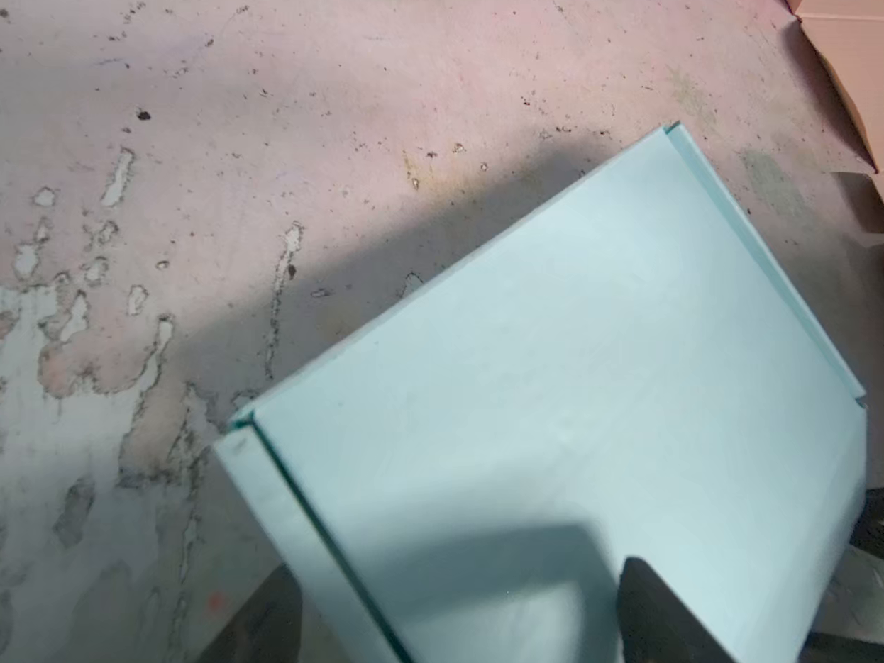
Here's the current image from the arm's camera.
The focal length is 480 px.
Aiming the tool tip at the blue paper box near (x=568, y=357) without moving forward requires 2.8 cm right and 2.6 cm up.
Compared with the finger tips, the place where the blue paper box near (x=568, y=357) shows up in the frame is higher.
